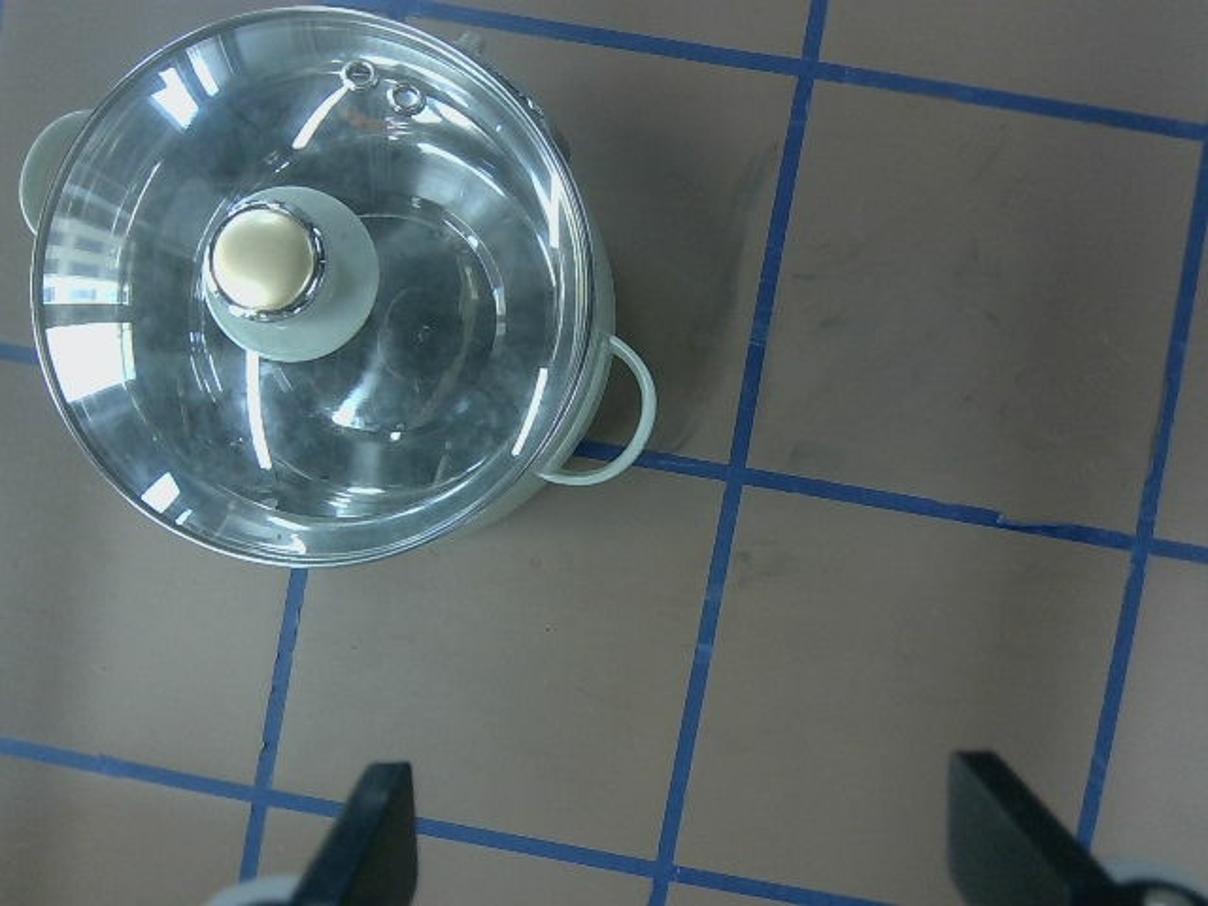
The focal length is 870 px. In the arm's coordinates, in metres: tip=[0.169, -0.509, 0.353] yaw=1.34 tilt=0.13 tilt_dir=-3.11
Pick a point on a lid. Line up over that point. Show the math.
Lid: pixel (435, 397)
Spot straight below the gripper: (653, 572)
Offset right in the image: about -0.112 m
Offset up in the image: about 0.099 m
Image right, in the arm's axes = (cos(yaw), sin(yaw)) = (cos(1.34), sin(1.34)) = (0.229, 0.973)
Image up, in the arm's axes = (-sin(yaw), cos(yaw)) = (-0.973, 0.229)
Move = offset right * image right + offset up * image up = -0.112 * (0.229, 0.973) + 0.099 * (-0.973, 0.229) = (-0.122, -0.086) m
Target = tip + move = (0.169, -0.509) + (-0.122, -0.086) = (0.047, -0.595) m
Distance to move = sqrt((-0.122)^2 + (-0.086)^2) = 0.149 m
Lined up before moving (within 0.02 m)? 0.149 >= 0.02, so no
